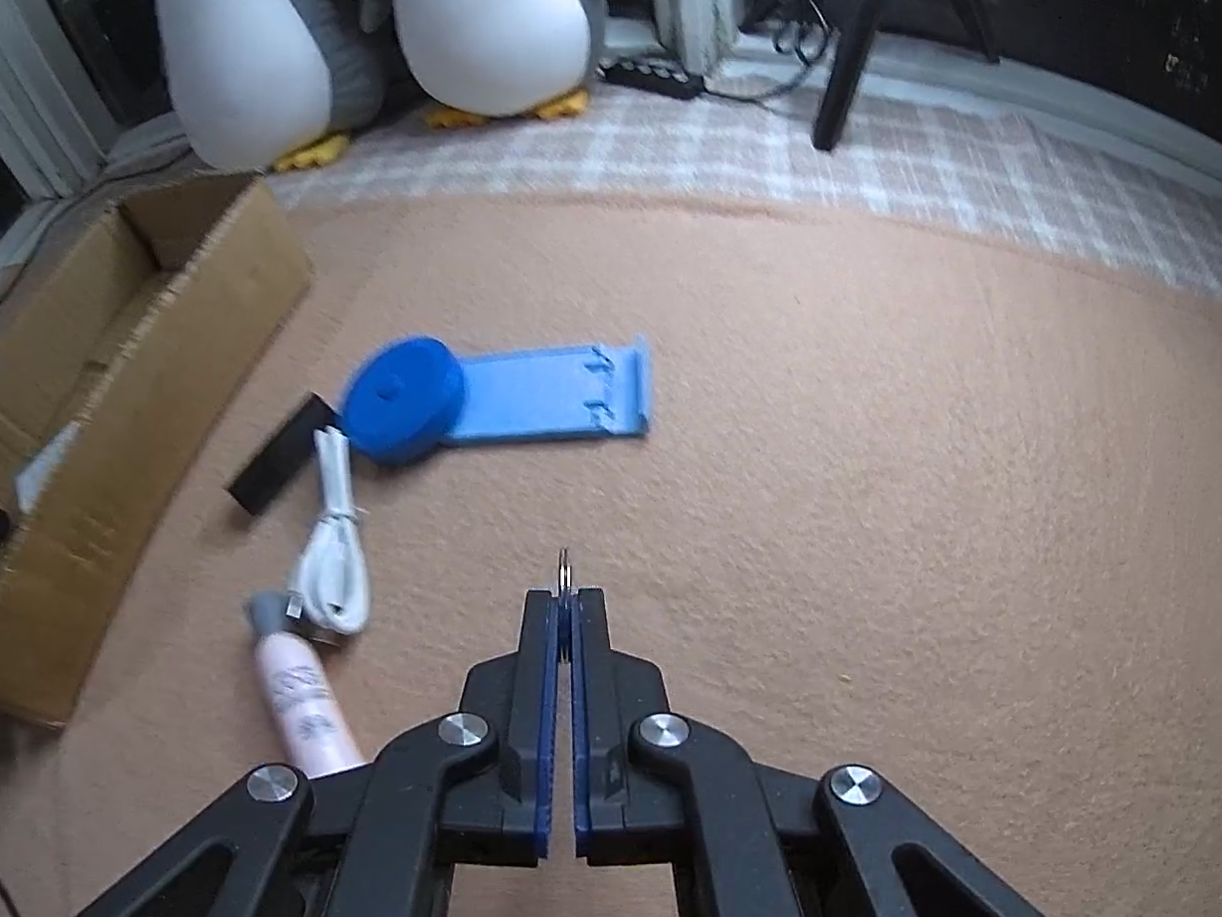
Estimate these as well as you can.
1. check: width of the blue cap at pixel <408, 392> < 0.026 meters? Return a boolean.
false
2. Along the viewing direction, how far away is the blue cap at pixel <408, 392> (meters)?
0.213 meters
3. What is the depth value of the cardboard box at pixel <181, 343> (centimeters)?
21.2 centimeters
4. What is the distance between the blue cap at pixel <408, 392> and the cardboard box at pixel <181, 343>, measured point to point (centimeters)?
10.2 centimeters
